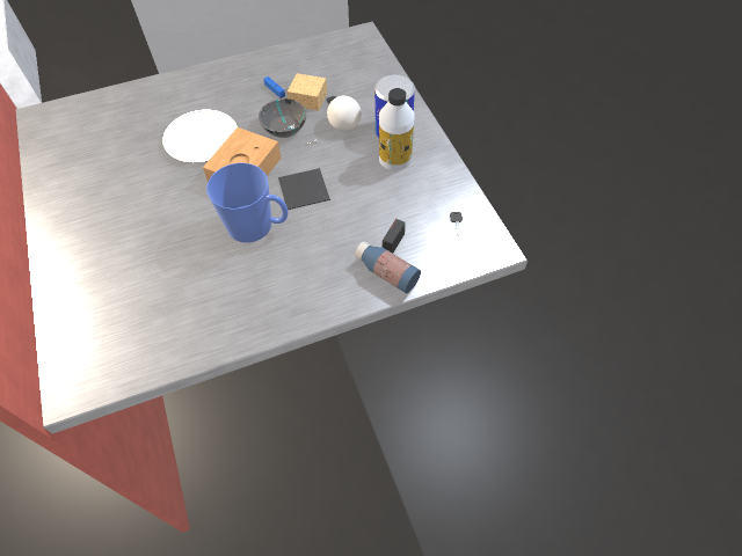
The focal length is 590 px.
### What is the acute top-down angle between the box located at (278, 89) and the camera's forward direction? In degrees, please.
40

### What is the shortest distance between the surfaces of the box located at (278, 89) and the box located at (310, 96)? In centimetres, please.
2

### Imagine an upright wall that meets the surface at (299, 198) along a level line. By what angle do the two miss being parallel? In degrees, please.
90

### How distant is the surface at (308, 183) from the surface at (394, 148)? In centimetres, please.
17

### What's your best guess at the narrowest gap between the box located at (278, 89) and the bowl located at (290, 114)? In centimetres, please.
4

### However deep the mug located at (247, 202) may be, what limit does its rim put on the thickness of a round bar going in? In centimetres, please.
10

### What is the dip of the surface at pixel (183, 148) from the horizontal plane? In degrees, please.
2

